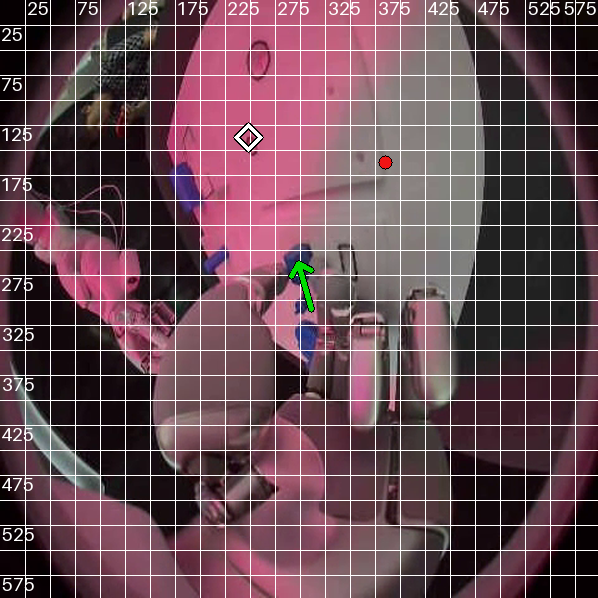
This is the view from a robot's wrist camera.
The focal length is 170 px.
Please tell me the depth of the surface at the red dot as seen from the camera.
0.073m

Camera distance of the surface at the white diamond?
0.106m

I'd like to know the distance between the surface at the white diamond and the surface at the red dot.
0.103m

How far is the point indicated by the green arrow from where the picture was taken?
0.124m

